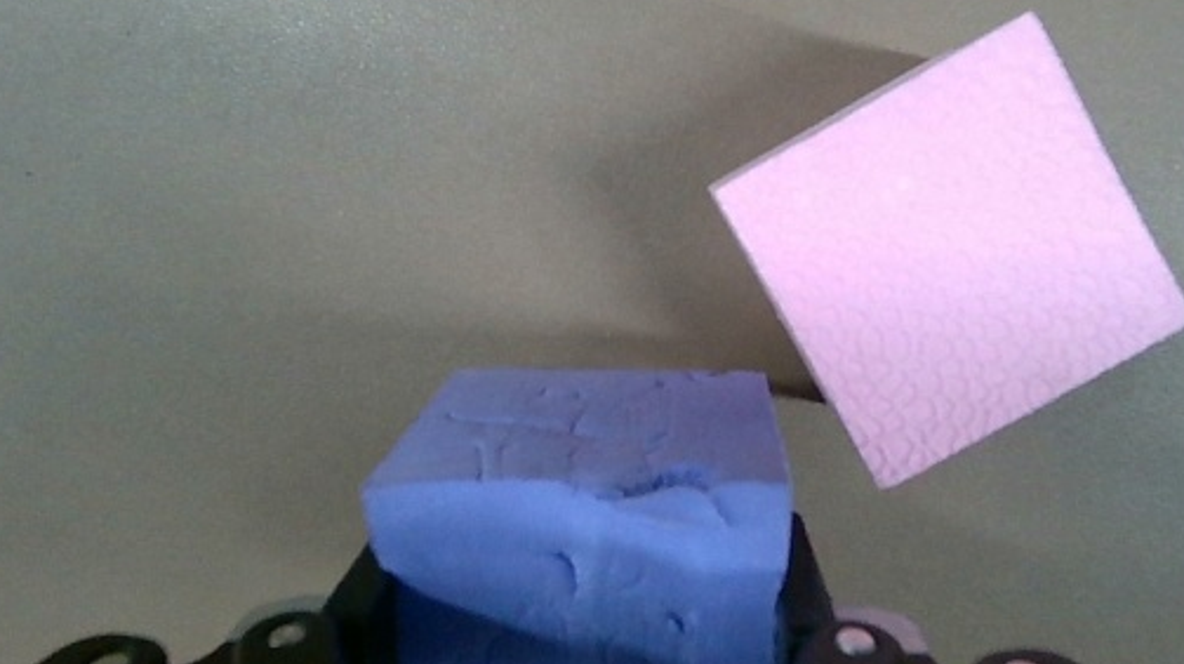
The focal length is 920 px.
- Considering only width, is the pink block at (956, 257) too wide to pass between fingers opened to 150 millimeters? (yes/no)
- no
- Must the pink block at (956, 257) go left or right to be in the horizontal centre of the picture?
- left
